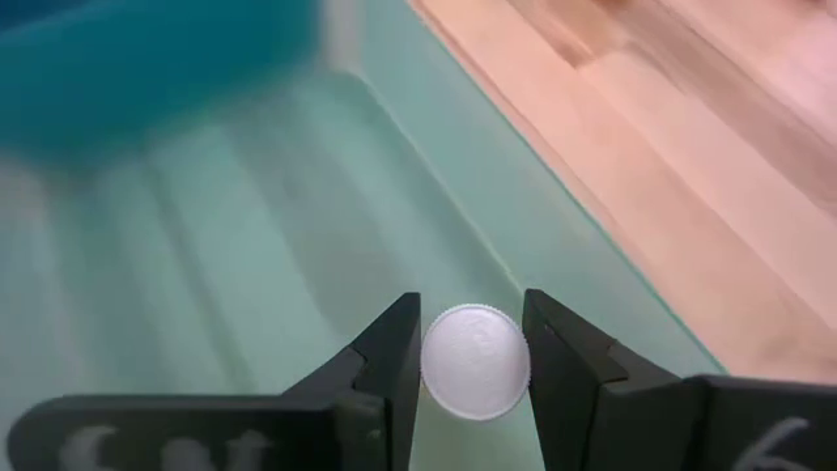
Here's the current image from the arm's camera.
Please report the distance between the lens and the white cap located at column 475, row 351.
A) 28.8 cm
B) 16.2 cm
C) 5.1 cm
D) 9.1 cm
D) 9.1 cm
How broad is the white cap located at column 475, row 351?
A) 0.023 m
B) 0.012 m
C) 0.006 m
A) 0.023 m
